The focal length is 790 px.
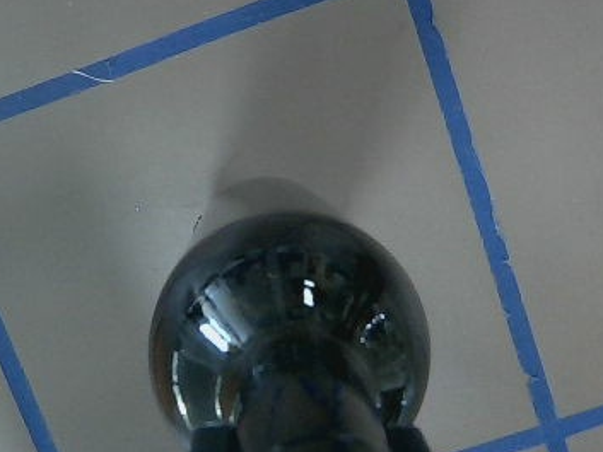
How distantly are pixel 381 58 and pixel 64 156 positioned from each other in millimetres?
157

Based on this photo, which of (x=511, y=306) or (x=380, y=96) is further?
(x=511, y=306)

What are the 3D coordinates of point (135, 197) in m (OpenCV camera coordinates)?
(-0.080, -0.014, 0.378)

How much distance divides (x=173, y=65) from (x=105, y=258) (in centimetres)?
10.0

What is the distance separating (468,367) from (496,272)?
50 mm

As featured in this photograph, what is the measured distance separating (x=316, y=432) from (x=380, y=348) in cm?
6.3

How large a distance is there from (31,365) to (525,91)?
27.4 cm

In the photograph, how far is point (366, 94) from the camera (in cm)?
37.1

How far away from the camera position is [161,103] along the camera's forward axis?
1.208 ft

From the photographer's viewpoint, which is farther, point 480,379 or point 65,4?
point 480,379

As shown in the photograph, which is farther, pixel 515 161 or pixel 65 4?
pixel 515 161

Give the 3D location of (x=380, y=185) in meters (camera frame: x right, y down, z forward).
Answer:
(0.037, -0.020, 0.381)

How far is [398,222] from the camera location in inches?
15.17

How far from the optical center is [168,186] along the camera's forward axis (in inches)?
14.85

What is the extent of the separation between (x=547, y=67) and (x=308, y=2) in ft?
0.375

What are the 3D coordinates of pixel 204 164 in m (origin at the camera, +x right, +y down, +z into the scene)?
(-0.046, -0.029, 0.375)

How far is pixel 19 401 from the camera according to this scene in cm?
39.8

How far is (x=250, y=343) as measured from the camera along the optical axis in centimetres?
18.9

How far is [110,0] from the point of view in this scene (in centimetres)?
35.7

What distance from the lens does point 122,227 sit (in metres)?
0.381

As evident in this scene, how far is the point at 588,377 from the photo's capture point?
0.406 metres
